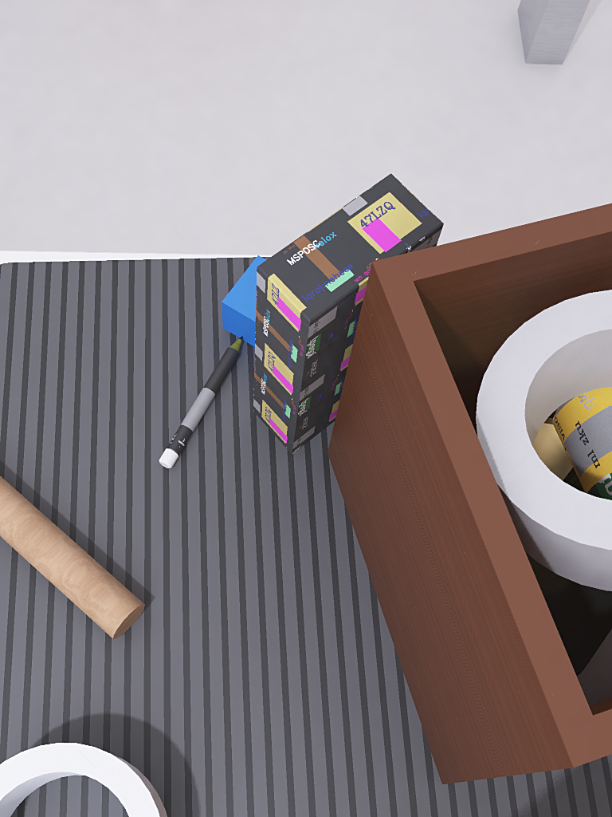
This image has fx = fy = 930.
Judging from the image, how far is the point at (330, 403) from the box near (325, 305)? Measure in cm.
About 13 centimetres.
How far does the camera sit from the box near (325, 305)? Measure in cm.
About 42 centimetres.
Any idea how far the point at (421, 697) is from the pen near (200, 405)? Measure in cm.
About 22 centimetres.
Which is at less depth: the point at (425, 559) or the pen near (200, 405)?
The point at (425, 559).
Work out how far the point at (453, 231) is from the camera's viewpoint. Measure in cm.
About 161 centimetres.
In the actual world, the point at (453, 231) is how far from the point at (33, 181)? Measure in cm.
About 73 centimetres.
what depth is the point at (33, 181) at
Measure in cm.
About 160 centimetres.
